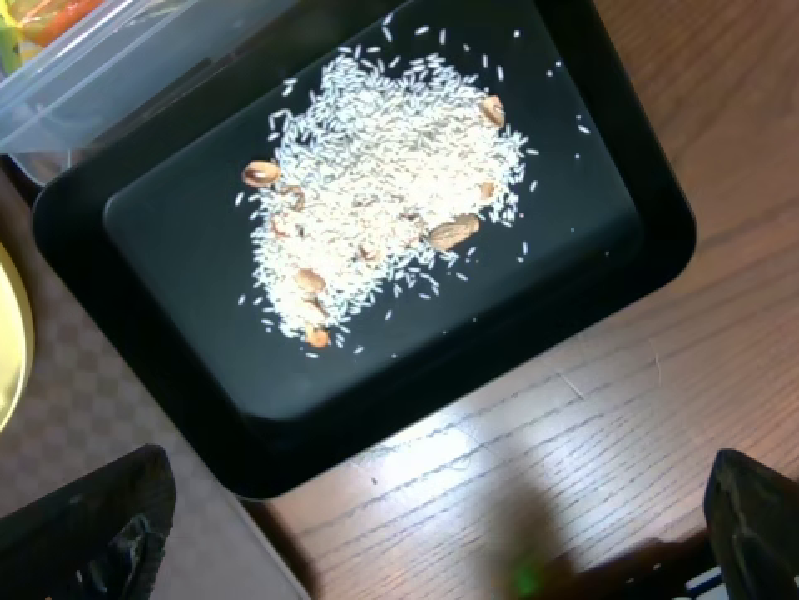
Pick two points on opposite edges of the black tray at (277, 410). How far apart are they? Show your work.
Real size ≈ 27.3 cm
Edges: (117, 345), (620, 68)
Size in the image = √((620 - 117)² + (345 - 68)²) = 574 px
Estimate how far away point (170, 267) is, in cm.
29.2
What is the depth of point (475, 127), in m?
0.273
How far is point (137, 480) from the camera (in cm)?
8.5
